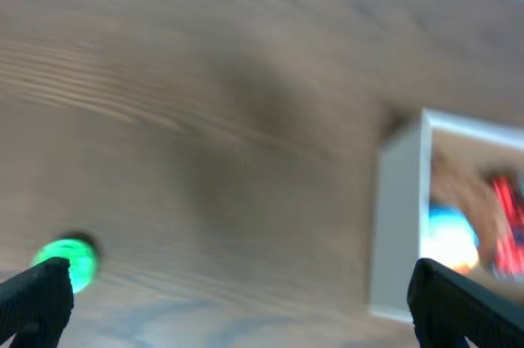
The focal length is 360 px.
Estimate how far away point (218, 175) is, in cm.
40.7
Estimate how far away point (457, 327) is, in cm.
7.9
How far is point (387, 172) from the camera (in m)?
0.398
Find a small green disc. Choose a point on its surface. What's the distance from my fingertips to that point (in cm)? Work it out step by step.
Where the fingertips would meet: at (231, 278), depth ≈ 9.5 cm
Small green disc: at (72, 249), depth ≈ 34.1 cm
Forward = object depth − fingertip depth = 34.1 − 9.5 = 24.6 cm
Right of the fingertips ≈ -15.7 cm
Down from the fingertips ≈ 6.0 cm
Straight-line distance = √(forward² + right² + down²) = √(24.6² + (-15.7)² + 6.0²) = 29.8 cm
